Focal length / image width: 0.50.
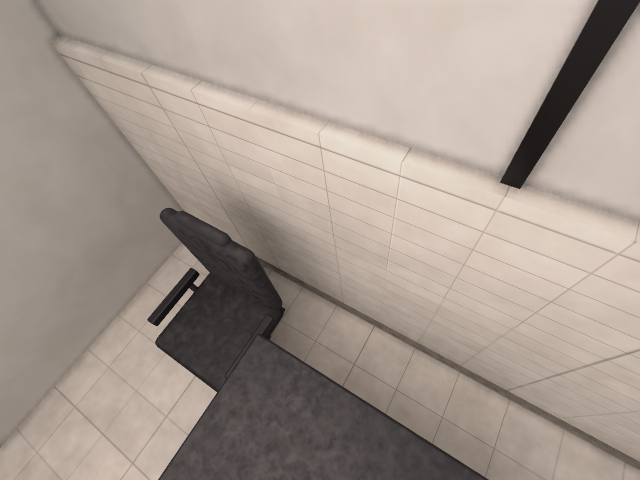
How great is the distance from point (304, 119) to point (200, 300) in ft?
4.331

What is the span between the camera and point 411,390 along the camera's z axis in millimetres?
2067

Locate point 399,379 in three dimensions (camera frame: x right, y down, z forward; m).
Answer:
(0.509, 0.893, 2.107)

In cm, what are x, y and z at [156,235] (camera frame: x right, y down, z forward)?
(-127.4, -3.5, 256.5)

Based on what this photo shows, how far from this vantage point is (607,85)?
59.2 centimetres

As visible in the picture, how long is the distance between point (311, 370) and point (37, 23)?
78.44 inches

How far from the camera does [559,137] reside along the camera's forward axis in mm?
708

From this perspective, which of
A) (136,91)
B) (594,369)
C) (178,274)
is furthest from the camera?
(178,274)

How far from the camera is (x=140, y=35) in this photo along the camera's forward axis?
1229mm

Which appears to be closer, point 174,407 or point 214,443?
point 214,443

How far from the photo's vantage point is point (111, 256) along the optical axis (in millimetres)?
2297

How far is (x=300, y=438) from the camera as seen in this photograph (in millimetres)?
1352

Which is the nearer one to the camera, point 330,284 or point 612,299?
point 612,299

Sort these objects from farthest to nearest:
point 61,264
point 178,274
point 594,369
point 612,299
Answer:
point 178,274 → point 61,264 → point 594,369 → point 612,299

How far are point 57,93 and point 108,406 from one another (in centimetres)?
194.7

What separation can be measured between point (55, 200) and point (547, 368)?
263.8 cm

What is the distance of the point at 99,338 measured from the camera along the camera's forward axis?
2478 mm

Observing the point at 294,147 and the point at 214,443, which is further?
the point at 214,443

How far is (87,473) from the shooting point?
2033mm

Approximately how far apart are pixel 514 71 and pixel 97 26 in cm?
155.6

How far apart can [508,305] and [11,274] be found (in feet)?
8.080

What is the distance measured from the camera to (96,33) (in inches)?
54.52

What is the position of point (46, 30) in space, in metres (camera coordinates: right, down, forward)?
(-1.263, -0.967, 1.519)
